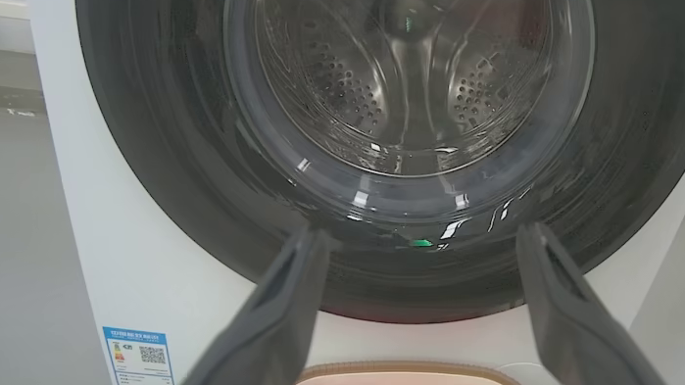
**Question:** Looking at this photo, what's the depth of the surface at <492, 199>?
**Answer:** 452 mm.

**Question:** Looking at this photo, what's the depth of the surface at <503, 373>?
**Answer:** 516 mm.

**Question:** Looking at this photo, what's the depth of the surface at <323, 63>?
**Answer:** 433 mm.

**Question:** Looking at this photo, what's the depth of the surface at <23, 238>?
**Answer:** 821 mm.

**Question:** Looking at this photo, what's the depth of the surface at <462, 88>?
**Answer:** 432 mm.

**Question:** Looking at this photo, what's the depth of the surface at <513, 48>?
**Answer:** 402 mm.

